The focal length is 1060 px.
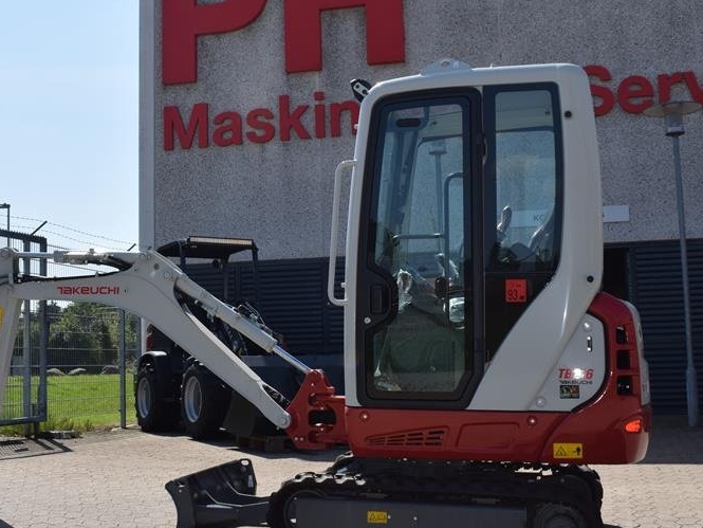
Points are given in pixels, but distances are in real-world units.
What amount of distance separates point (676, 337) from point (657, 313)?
0.42m

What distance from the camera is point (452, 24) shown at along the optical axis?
1679 centimetres

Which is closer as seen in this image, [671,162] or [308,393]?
[308,393]

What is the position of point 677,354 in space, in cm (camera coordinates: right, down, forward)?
(472, 132, 1566)

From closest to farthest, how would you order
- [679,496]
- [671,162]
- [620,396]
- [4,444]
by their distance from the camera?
[620,396]
[679,496]
[4,444]
[671,162]

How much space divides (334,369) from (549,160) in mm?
7032

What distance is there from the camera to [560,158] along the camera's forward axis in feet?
20.7

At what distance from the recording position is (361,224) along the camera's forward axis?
650 centimetres

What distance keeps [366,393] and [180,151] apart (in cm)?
1187

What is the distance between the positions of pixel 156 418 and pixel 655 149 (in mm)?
8315

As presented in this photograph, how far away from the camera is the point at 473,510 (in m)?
6.12

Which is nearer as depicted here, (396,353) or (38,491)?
(396,353)

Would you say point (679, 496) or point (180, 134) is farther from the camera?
point (180, 134)

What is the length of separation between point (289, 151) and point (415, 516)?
11.5 meters

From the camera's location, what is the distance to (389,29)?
16863 mm

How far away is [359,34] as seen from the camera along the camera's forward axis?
17.1 m

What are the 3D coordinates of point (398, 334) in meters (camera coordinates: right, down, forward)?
(0.28, 0.43, 6.43)

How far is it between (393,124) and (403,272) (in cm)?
93

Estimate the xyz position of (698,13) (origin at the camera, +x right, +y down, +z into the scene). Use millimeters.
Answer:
(5191, -3759, 16027)

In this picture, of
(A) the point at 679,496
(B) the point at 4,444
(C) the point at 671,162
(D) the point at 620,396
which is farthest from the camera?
(C) the point at 671,162

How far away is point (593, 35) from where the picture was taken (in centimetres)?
1632

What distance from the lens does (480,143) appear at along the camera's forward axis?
6377mm

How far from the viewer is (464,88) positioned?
6.46m
